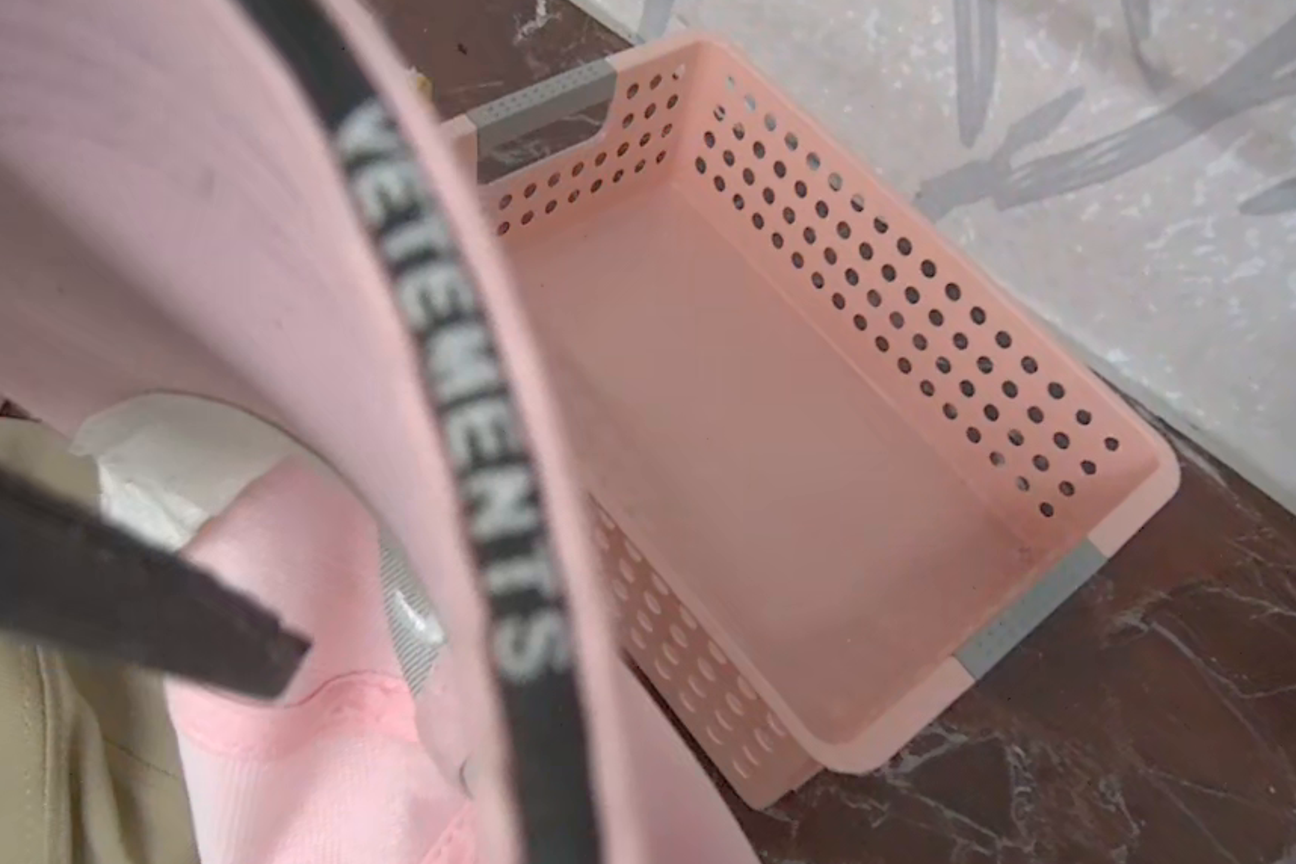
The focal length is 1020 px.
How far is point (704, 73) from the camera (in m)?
0.509
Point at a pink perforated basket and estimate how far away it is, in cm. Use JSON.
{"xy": [864, 472], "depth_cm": 47.7}
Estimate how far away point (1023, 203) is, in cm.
55.6
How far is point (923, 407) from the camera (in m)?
0.489
